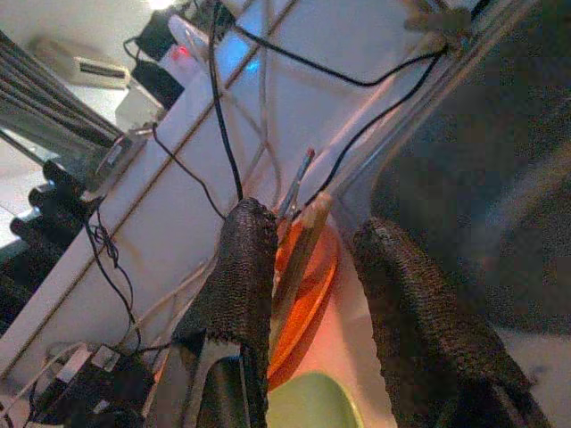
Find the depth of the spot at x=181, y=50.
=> 50.5 cm.
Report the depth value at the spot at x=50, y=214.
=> 58.8 cm.
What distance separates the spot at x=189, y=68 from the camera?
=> 52.0 cm.
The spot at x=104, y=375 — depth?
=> 54.2 cm.
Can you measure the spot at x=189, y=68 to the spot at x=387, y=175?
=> 32.6 cm.
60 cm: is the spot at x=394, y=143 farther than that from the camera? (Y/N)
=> N.
